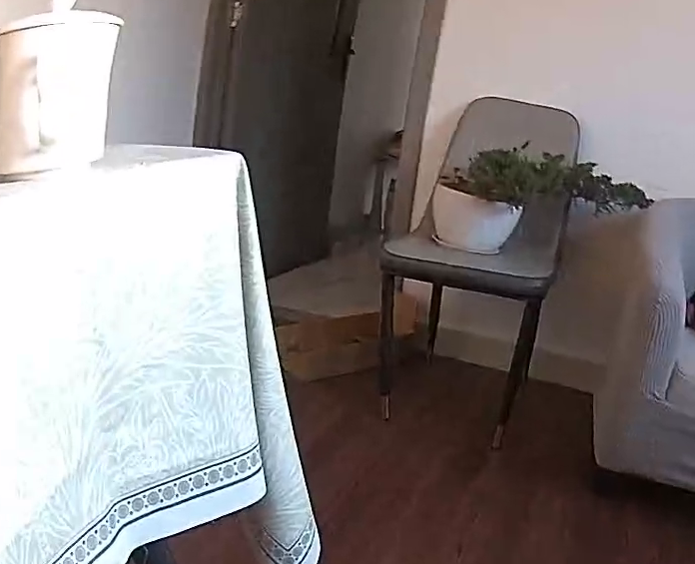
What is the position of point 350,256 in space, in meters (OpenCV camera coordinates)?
(0.015, -0.130, 3.085)

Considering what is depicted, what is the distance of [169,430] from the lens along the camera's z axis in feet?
1.459

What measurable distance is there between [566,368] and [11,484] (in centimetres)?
168.8

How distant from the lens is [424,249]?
148.2cm

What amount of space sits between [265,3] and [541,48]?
1136 mm

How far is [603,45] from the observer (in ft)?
5.054

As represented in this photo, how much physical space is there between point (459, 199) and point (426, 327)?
55.7 cm

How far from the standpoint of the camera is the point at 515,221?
147.3 centimetres

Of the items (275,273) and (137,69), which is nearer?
(137,69)

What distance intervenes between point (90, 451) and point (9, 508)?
80mm

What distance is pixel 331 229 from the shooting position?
3071 mm

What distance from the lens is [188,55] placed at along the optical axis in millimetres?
2062

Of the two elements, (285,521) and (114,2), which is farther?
(114,2)

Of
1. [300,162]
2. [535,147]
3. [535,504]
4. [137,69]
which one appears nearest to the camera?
[535,504]

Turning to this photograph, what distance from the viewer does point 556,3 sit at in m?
1.573

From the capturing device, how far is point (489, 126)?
5.422 feet

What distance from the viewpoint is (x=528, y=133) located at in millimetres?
1599

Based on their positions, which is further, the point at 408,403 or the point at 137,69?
the point at 137,69

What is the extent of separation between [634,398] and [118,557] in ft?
3.259

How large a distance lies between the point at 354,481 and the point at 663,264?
30.60 inches

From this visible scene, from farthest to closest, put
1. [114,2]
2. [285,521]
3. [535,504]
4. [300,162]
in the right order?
[300,162]
[114,2]
[535,504]
[285,521]

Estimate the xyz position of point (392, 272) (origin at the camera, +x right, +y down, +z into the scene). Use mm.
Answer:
(105, -23, 1440)

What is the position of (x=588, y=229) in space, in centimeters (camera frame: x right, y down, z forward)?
(66.3, -16.8, 163.9)
